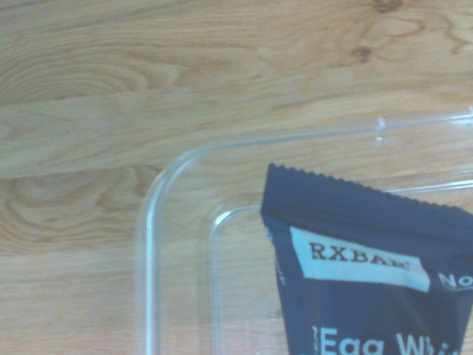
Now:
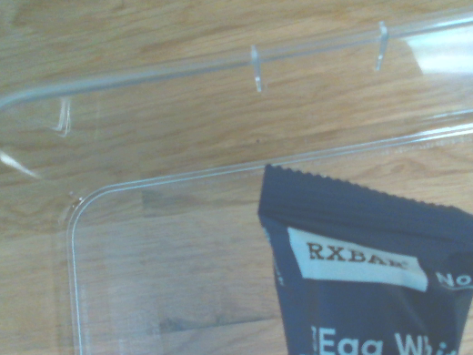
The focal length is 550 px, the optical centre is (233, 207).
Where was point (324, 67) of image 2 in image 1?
[410, 127]
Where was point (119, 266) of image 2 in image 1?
[247, 266]
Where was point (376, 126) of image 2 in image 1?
[449, 173]
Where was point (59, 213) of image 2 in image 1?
[204, 224]
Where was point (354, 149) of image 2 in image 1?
[432, 190]
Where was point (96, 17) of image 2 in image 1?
[238, 83]
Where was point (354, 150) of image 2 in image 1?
[432, 190]
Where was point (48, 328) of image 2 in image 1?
[192, 309]
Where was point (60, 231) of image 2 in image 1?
[204, 238]
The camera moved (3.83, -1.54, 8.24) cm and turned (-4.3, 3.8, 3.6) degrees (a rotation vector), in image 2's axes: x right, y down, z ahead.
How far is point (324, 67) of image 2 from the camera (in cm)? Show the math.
Same point in image 1: (410, 127)
Lens distortion: small
Corrected for the turn = (410, 127) rotated by (4.3, -3.8, -3.6) degrees = (366, 76)
Shift in x = 366 - 324 = 42 px
Pixels from centre = 366 - 233 = 133 px
Depth = (focal length * move right - pixels from centre * move ahead) / shift = (550 * 3.83 - 133 * 8.24) / 42 = (2106.5 - 1095.92) / 42 = 1010.58 / 42 = 24.1 cm
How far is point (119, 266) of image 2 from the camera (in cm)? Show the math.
Same point in image 1: (247, 266)
Lens distortion: small
Corrected for the turn = (247, 266) rotated by (4.3, -3.8, -3.6) degrees = (213, 225)
Shift in x = 213 - 119 = 94 px
Pixels from centre = 213 - 233 = -20 px
Depth = (focal length * move right - pixels from centre * move ahead) / shift = (550 * 3.83 - (-20) * 8.24) / 94 = (2106.5 - (-164.8)) / 94 = 2271.3 / 94 = 24.2 cm
